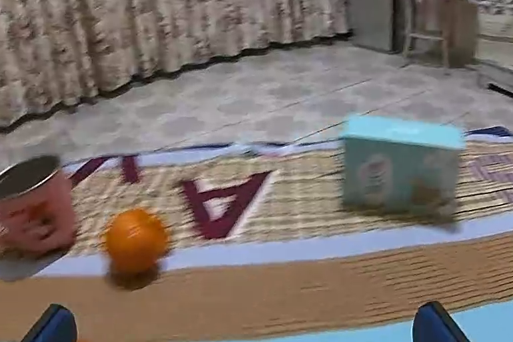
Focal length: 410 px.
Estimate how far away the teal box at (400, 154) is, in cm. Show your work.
Real size ≈ 8.1 cm
Edges: (393, 211), (405, 120)
Apparent size = √((405 - 393)² + (211 - 120)²) = 92 px
Depth = focal length × real size / apparent size = 410 × 8.1 / 92 = 36.1 cm
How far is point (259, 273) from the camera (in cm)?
30.2
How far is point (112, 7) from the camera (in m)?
2.030
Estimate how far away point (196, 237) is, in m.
0.345
